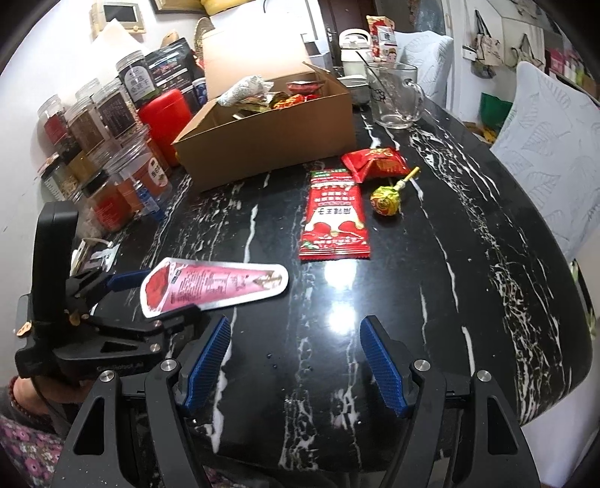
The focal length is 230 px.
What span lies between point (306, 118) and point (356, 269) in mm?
187

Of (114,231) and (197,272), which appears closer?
(197,272)

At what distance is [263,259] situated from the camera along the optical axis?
211mm

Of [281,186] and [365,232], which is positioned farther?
[281,186]

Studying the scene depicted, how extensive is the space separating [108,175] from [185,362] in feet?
1.213

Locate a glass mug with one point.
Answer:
(394,98)

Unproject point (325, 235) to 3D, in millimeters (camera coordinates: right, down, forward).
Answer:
(26, -18, 202)

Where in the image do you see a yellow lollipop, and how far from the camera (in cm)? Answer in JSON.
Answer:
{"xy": [386, 200], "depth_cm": 19.3}

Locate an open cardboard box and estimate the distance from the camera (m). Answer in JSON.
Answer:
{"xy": [270, 138], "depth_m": 0.257}

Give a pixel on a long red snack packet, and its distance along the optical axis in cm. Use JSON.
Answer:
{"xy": [333, 214], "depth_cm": 21.3}

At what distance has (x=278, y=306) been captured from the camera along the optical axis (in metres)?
0.180

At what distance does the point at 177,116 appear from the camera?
0.339m

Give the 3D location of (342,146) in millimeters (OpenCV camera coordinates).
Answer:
(63, -146, 280)

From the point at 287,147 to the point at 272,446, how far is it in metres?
0.307

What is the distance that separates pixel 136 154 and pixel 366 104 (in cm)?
44.6

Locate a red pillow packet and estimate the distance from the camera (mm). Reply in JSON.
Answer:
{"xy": [375, 161], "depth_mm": 223}

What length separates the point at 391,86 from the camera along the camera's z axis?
9.93 inches

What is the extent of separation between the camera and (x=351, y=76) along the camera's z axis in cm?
49.6

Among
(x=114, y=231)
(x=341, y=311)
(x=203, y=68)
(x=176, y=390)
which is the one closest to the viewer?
(x=176, y=390)

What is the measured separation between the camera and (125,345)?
108 millimetres

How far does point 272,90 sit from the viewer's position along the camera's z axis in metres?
0.388

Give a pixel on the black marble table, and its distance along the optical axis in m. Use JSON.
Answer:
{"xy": [468, 262], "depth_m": 0.160}

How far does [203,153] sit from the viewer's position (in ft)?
0.853
